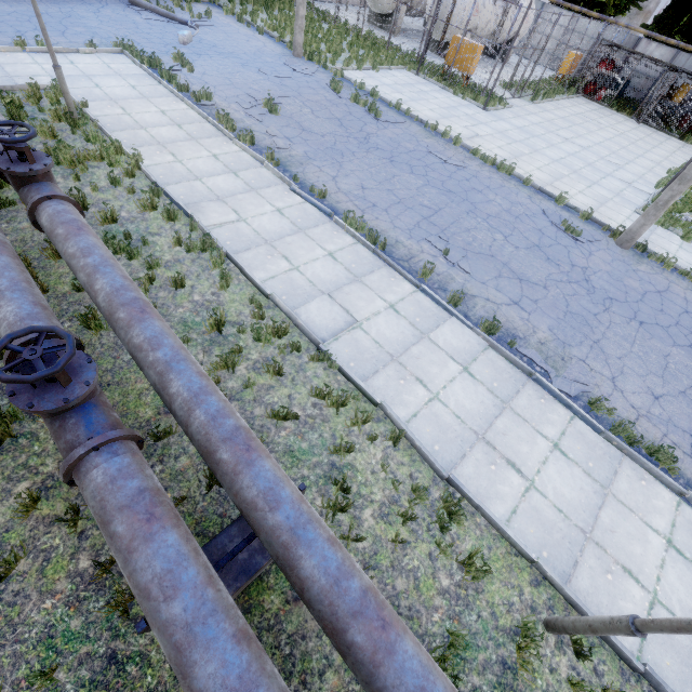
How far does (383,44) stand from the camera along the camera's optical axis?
71.8 ft

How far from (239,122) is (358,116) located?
5.23 m

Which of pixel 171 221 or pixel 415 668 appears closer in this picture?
pixel 415 668

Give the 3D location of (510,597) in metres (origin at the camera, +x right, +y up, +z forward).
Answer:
(2.13, -3.25, 4.47)

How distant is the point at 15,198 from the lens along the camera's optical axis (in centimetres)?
714

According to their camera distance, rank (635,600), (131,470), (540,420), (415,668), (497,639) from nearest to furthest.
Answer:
(415,668), (131,470), (497,639), (635,600), (540,420)

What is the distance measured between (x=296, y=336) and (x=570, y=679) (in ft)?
19.3

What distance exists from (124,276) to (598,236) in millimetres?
13597

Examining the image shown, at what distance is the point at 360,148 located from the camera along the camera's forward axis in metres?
12.2

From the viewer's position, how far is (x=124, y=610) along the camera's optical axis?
11.6ft

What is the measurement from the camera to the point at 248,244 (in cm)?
773

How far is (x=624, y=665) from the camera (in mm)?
4266

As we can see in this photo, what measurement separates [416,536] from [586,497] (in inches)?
120

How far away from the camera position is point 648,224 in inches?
426

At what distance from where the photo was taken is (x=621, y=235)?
37.9ft

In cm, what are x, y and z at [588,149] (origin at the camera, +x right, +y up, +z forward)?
(1265, 1023, 1803)

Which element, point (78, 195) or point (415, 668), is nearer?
point (415, 668)

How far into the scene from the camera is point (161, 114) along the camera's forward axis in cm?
1076

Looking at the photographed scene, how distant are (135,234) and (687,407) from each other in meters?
12.2

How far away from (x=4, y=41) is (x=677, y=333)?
22.7 m

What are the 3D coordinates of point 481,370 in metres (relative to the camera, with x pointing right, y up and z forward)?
(2.68, -0.48, 6.83)

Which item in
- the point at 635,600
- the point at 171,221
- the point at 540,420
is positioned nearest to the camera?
the point at 635,600

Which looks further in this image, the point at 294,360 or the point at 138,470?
the point at 294,360
